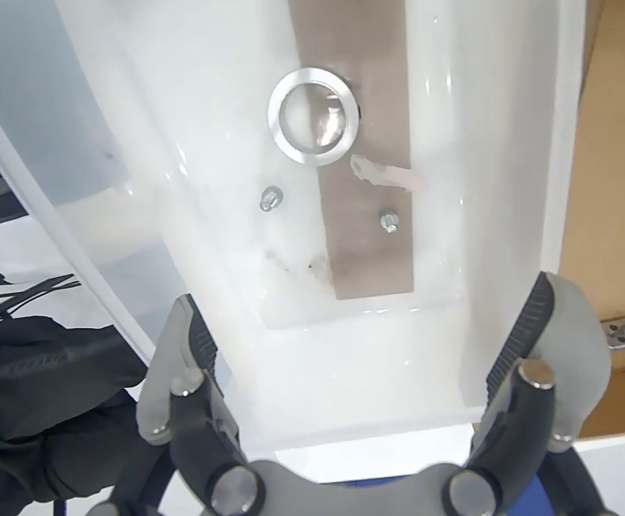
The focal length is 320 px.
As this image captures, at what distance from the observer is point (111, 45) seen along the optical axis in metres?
0.180

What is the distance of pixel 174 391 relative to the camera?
8.4 centimetres

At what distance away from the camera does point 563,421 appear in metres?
0.068

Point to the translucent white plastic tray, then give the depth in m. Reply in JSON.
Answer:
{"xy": [211, 159], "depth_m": 0.207}

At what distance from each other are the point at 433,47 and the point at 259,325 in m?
0.226

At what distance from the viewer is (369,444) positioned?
0.358m

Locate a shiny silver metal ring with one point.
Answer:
(314, 116)

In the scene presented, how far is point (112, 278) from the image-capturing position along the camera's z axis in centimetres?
14.9

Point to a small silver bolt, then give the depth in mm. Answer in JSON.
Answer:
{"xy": [271, 198], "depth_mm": 216}

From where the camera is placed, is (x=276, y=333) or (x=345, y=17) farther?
(x=276, y=333)

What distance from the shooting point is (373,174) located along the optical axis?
0.205 m

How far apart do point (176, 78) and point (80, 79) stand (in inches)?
2.11

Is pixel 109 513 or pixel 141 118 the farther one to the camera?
pixel 141 118

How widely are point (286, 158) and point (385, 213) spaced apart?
7.4 cm

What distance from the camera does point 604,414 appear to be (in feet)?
0.782

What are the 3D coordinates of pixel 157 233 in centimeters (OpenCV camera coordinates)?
(-10.5, -1.7, 23.3)

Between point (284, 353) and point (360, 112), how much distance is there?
203 mm

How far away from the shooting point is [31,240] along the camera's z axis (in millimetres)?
671

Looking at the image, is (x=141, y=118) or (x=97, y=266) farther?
(x=141, y=118)

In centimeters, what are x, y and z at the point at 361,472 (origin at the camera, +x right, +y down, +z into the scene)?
(6.7, 28.1, 39.3)

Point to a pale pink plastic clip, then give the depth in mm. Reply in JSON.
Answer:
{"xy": [388, 174], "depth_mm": 204}
